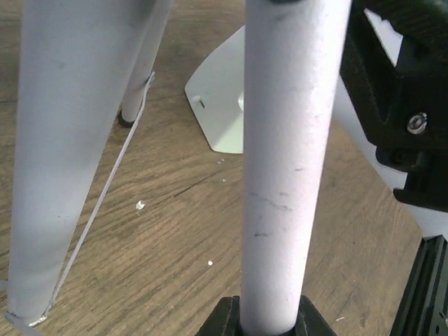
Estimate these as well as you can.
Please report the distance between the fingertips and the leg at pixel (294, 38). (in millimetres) The fingertips are 78 mm from the leg at pixel (294, 38).
